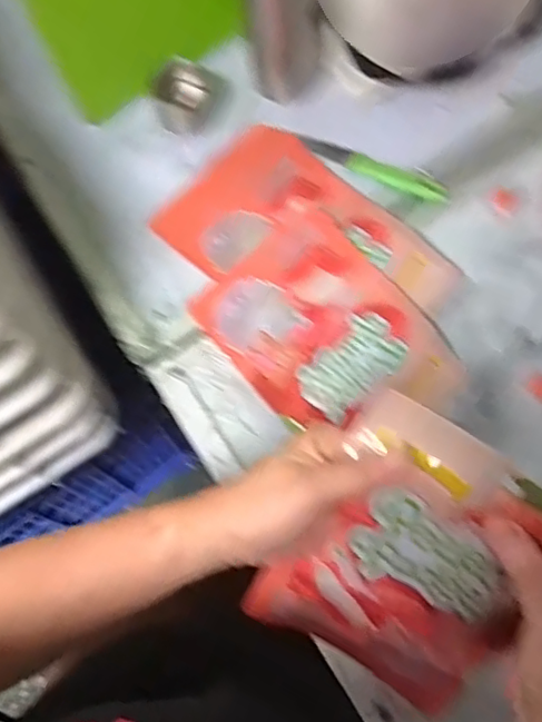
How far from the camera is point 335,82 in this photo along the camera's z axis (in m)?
0.690

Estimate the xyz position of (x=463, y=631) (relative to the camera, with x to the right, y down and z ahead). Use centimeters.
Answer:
(11.4, 15.9, 39.2)

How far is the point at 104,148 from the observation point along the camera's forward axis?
702 millimetres

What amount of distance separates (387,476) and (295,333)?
243mm

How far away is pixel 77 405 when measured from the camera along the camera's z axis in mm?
674

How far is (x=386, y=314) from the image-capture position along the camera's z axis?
0.578 meters

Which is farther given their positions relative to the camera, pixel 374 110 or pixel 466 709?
pixel 374 110

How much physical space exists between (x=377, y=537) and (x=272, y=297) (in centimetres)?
28.1

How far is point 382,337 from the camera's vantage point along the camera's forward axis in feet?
1.883

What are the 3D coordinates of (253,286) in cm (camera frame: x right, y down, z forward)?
(-1.7, -6.9, 60.7)

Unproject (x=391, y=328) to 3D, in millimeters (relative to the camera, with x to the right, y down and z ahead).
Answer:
(105, -29, 575)

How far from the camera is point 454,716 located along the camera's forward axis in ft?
1.584

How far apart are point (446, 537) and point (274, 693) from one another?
0.295 meters

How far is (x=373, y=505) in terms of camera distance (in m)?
0.369

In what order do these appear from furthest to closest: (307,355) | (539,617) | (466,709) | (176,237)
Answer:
(176,237), (307,355), (466,709), (539,617)

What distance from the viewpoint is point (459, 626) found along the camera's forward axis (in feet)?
1.282

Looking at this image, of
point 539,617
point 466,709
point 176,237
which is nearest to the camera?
point 539,617

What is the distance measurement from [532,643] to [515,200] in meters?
0.428

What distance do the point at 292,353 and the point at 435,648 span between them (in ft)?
0.875

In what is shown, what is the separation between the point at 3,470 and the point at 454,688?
48.6 centimetres

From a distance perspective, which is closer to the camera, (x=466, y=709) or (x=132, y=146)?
(x=466, y=709)

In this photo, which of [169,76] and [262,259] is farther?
[169,76]

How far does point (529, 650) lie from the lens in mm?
347
